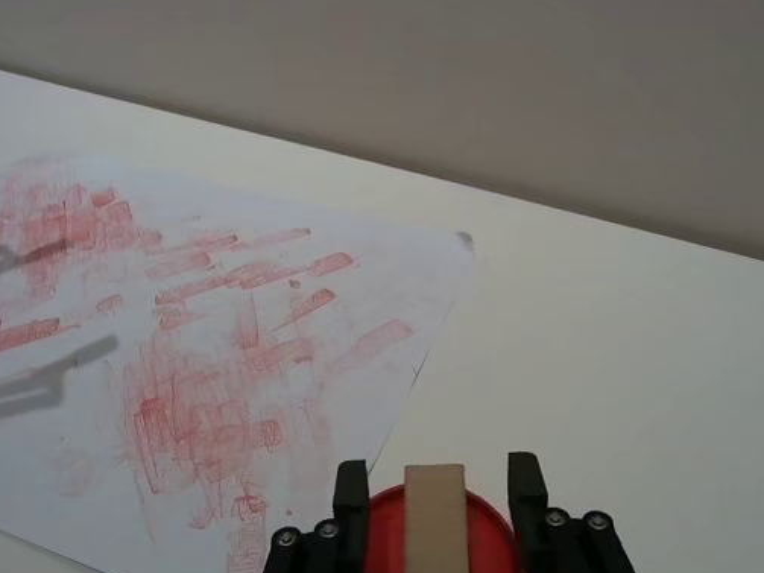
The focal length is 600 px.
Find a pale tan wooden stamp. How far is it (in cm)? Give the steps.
Pixel: (435, 532)
Edge pixels: (406, 534), (467, 534)
Size in pixels = 467 - 406 = 61 px
Physical size ≈ 1.6 cm
Depth = focal length × physical size / size in pixels = 600 × 1.6 / 61 = 15.7 cm
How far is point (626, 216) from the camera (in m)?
0.32
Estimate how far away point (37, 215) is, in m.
0.33
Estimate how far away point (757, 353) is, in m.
0.25
